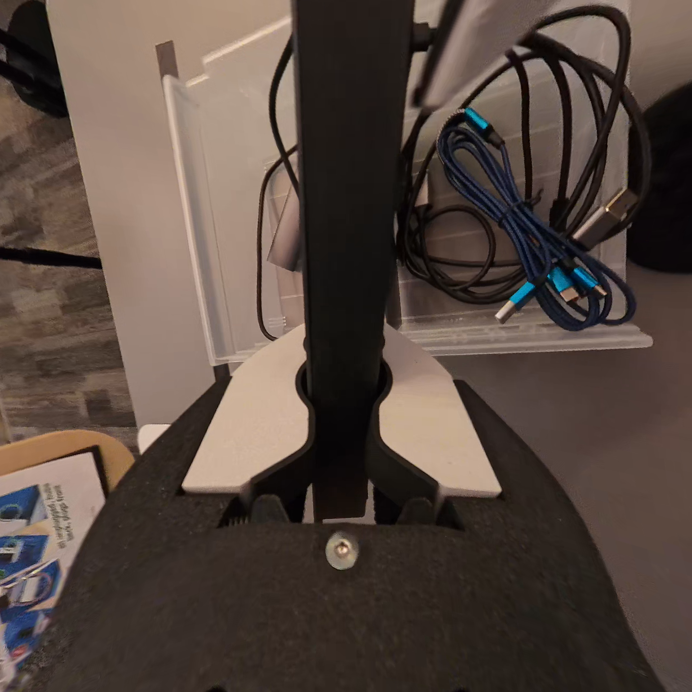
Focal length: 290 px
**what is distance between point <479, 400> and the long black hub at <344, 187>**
Straight-line distance, point <479, 400> to the long black hub at <344, 187>: 0.069 metres.

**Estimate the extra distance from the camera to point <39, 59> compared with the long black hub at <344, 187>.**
The additional distance from the camera to point <39, 59>, beyond the long black hub at <344, 187>, is 1.104 metres.

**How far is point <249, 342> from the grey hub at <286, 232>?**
The direct distance between point <249, 342> and the grey hub at <286, 232> works out to 0.114 metres.

